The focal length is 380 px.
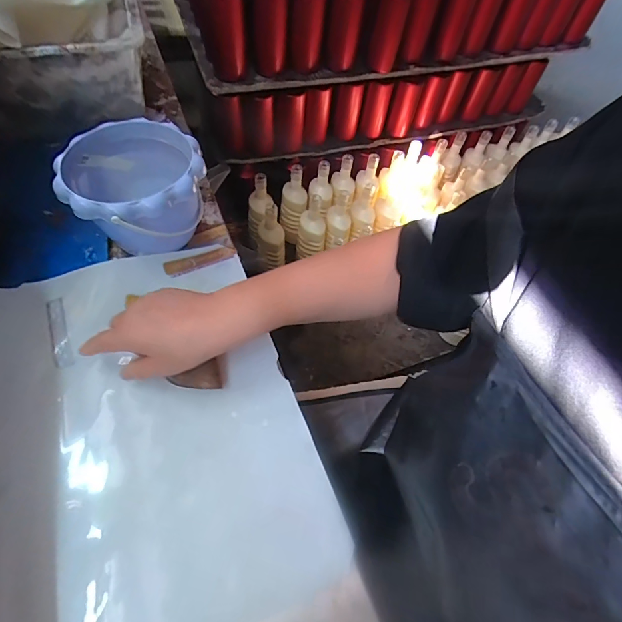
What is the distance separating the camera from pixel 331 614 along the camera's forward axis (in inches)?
12.15

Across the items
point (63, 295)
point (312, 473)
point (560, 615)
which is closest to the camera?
point (560, 615)

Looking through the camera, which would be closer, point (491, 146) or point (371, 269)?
point (371, 269)

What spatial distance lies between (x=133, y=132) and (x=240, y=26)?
1.766 feet

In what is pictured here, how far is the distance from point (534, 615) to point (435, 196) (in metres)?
1.088

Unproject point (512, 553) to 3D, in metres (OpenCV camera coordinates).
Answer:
(0.108, 0.130, 0.201)

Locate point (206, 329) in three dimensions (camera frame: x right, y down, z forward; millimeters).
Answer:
(-97, 18, 347)

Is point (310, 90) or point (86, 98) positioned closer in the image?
point (86, 98)

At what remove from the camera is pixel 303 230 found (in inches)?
41.49

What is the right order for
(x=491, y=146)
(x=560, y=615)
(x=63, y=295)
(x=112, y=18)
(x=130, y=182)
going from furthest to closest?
1. (x=491, y=146)
2. (x=112, y=18)
3. (x=130, y=182)
4. (x=63, y=295)
5. (x=560, y=615)

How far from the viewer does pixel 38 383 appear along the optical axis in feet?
1.261

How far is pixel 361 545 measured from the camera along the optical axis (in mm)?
333

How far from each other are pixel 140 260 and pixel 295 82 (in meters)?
0.730

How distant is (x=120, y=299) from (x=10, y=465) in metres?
0.192

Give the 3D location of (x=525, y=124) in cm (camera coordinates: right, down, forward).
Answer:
(81.2, -70.8, 142.5)

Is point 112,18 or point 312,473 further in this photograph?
point 112,18

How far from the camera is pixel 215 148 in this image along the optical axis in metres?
1.169

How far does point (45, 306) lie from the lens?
1.398ft

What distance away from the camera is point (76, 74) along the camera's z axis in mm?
527

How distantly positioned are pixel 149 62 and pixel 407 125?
0.941 metres

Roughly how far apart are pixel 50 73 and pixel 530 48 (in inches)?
54.46

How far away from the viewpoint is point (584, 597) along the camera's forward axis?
0.177 metres

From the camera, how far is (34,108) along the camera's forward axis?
1.814 feet
